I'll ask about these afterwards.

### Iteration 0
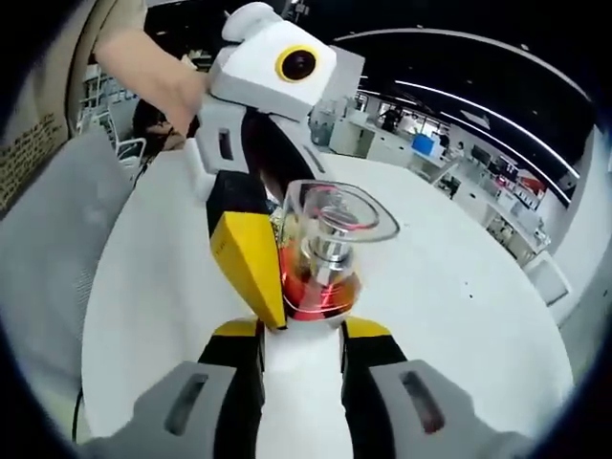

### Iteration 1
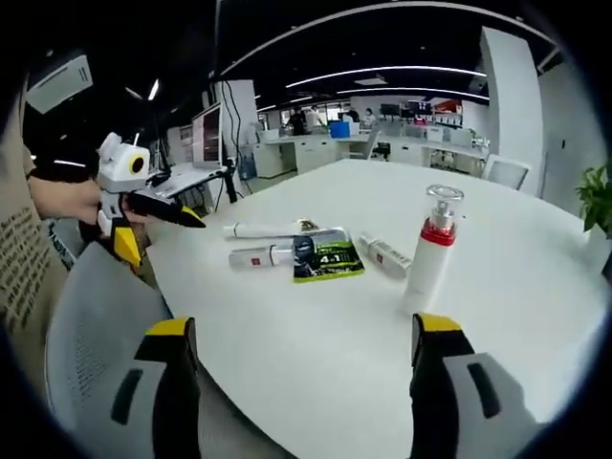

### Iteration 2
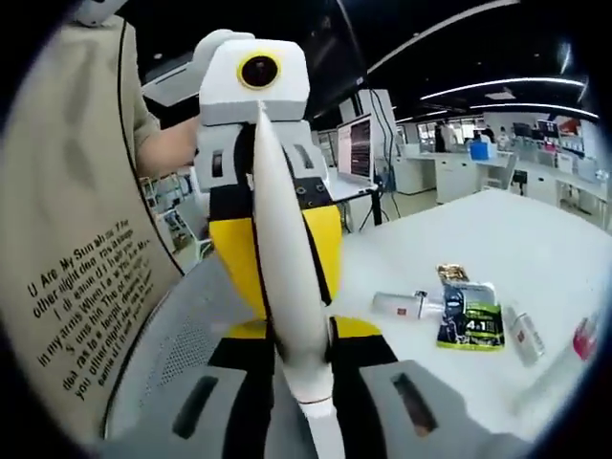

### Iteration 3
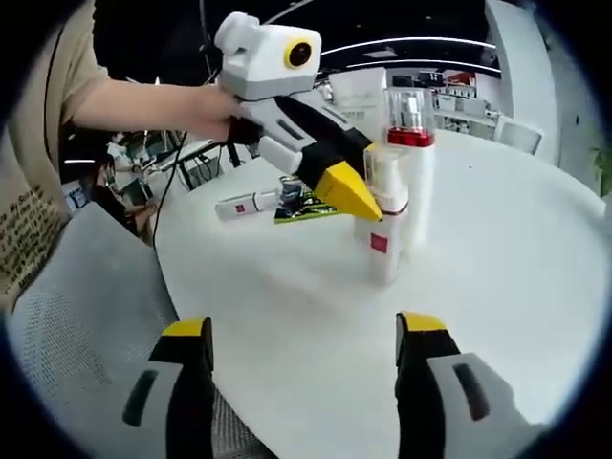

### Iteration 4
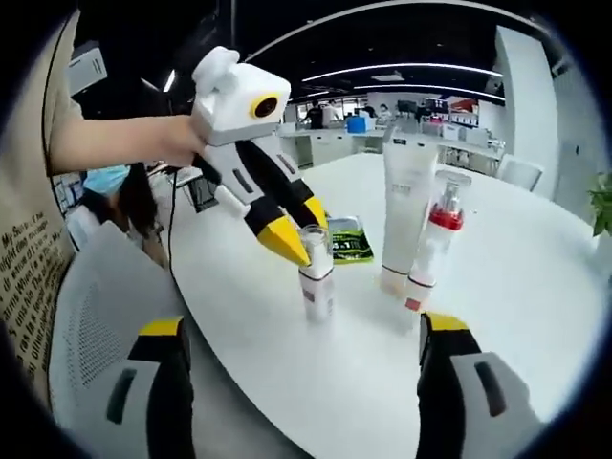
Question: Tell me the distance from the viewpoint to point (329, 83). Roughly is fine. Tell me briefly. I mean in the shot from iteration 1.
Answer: The depth is 16 ft.

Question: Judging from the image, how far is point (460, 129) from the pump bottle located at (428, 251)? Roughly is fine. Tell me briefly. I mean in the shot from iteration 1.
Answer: 10 ft

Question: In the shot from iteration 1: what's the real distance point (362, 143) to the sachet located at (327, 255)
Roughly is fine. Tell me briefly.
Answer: Straight line: 9 ft.

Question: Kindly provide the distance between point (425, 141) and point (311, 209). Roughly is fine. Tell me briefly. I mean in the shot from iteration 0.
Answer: Straight line: 10 ft.

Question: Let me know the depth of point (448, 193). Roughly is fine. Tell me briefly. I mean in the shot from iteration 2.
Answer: Close to 8 ft.

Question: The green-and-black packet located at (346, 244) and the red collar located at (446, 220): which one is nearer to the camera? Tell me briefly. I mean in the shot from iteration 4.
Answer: Going with the red collar.

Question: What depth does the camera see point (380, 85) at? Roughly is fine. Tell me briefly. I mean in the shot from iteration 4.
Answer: The camera is 14 ft from point (380, 85).

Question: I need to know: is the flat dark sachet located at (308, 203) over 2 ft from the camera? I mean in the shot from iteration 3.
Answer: no

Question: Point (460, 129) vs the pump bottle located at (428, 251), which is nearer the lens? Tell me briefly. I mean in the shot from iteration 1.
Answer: The pump bottle located at (428, 251) is the nearer one.

